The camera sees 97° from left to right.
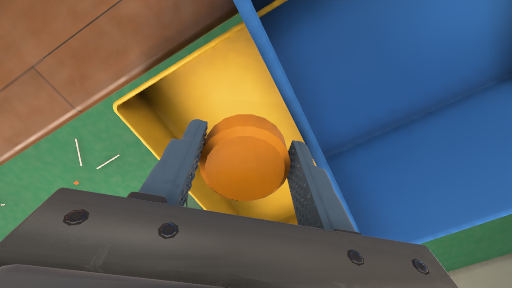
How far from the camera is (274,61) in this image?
130 millimetres

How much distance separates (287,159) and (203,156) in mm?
50

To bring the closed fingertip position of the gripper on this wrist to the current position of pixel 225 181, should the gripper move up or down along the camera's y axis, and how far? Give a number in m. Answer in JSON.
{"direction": "down", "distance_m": 0.023}

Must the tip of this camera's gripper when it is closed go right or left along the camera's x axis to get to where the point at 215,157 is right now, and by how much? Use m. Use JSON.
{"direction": "left", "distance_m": 0.018}

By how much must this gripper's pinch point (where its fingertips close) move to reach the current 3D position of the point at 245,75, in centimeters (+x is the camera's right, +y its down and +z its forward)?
(-0.9, -9.3, 15.8)

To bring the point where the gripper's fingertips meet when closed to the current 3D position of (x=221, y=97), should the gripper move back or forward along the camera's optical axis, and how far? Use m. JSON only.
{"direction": "forward", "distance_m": 0.172}

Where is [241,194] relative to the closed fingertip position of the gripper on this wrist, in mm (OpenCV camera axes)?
(-4, 33, -7)

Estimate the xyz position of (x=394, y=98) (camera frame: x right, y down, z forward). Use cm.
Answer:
(19.7, -6.5, 32.4)

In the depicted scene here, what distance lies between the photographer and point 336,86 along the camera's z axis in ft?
1.03

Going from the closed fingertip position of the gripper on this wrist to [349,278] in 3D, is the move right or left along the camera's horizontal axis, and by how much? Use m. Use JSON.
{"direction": "right", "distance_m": 0.029}

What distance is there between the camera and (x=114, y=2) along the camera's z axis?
0.913 feet

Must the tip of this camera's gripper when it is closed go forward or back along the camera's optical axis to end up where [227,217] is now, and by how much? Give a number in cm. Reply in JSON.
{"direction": "back", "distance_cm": 8.9}

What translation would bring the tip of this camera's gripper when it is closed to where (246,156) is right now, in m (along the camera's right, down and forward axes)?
(0.000, 0.008, -0.021)

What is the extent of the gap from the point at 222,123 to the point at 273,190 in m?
0.05

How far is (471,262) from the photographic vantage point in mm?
1884

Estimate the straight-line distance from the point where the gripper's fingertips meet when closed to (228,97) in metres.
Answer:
0.19

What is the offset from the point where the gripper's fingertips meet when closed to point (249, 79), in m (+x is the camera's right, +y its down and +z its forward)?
(-0.003, -0.088, 0.161)

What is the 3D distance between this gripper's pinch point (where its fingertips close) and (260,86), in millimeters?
185

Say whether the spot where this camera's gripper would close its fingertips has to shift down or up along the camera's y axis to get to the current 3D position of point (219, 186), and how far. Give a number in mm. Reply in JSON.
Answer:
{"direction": "down", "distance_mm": 27}

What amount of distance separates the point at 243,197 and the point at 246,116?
5.2 centimetres
